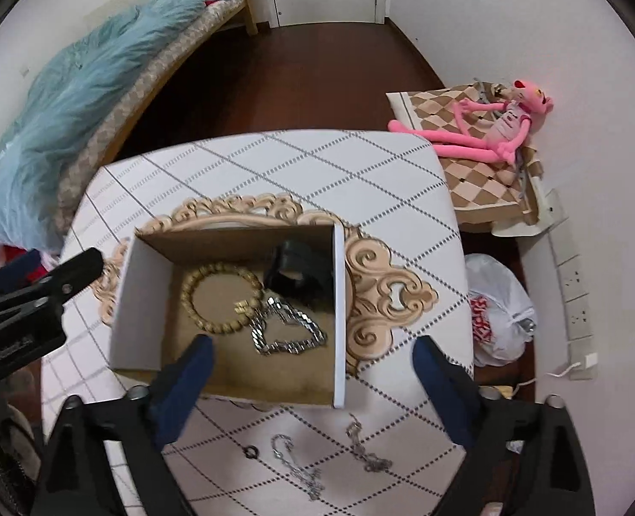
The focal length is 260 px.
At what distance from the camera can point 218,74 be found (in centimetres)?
122.9

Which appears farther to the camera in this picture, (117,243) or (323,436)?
(117,243)

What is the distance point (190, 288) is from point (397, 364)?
0.672 feet

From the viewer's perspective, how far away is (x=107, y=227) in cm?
28.7

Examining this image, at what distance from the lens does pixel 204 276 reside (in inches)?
9.56

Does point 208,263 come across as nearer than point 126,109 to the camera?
Yes

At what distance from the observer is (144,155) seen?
336 mm

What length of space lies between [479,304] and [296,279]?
1.474 ft

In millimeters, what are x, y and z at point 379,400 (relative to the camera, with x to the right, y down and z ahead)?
(53, 119, 193)

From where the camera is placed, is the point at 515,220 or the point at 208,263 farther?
the point at 515,220

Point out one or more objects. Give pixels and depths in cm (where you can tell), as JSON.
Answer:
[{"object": "chunky silver chain", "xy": [291, 344]}, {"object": "small dark ring", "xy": [251, 452]}, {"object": "patterned table", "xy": [315, 167], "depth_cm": 28.9}, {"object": "plastic bag", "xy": [498, 308], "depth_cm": 46.4}, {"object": "wooden bead bracelet", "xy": [212, 326]}, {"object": "open cardboard box", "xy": [339, 316], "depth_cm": 15.3}]

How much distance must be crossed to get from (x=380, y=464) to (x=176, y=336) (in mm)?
224

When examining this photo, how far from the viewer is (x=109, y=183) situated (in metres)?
0.322

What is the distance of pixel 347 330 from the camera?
0.218m

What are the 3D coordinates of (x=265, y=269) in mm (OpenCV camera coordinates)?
(-47, 10, 237)

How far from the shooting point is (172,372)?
0.077m

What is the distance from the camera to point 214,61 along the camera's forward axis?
1.330 m

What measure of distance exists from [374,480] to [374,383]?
94mm
